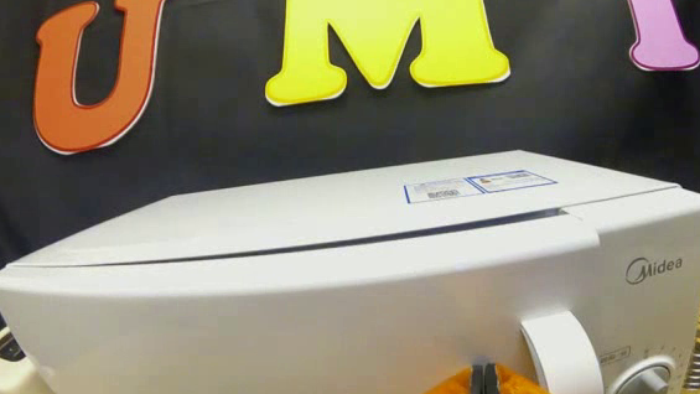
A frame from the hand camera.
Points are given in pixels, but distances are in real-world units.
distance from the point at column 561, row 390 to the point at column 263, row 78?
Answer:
521 mm
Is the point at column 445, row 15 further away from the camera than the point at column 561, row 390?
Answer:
yes
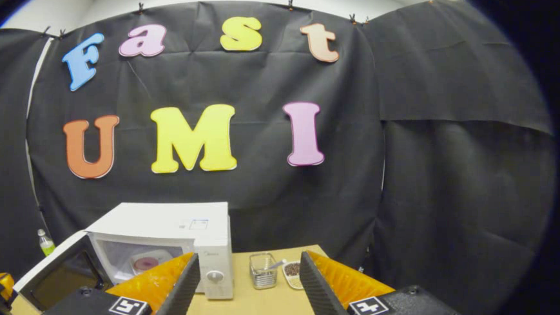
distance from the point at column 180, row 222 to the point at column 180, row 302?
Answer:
490 mm
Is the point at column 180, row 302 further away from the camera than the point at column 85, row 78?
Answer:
no
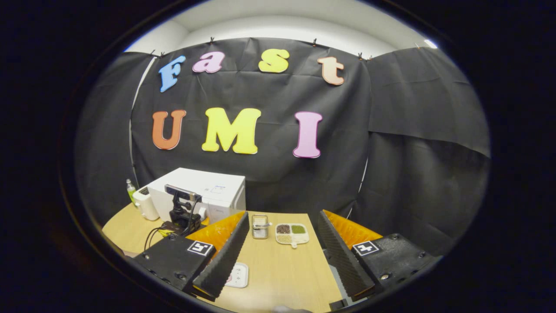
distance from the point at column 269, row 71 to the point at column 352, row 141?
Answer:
721 mm
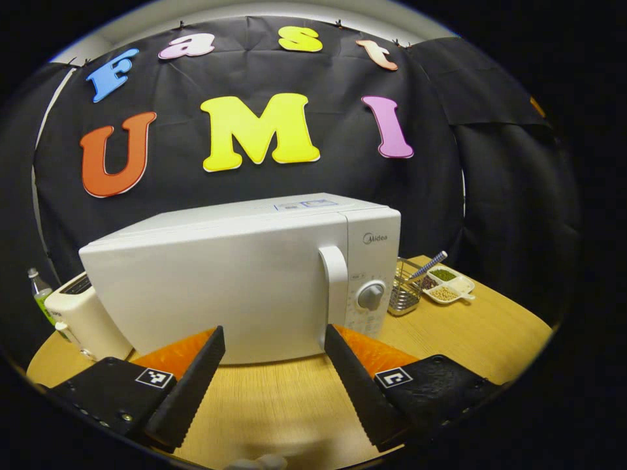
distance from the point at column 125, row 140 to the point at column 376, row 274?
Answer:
739 mm
